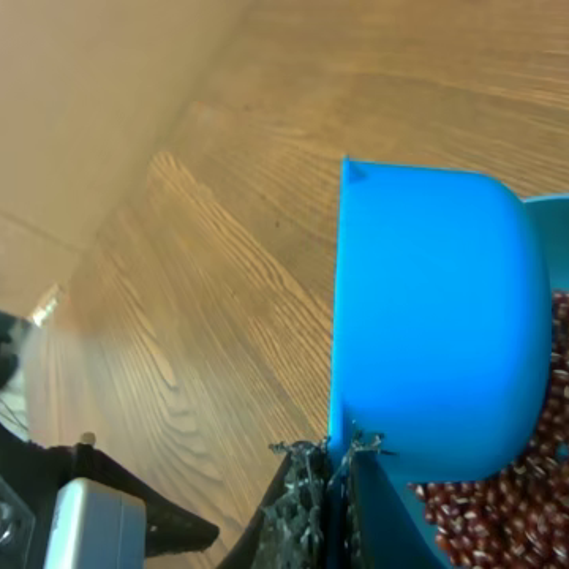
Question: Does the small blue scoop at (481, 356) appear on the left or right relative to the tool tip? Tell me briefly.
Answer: From what I can see, right.

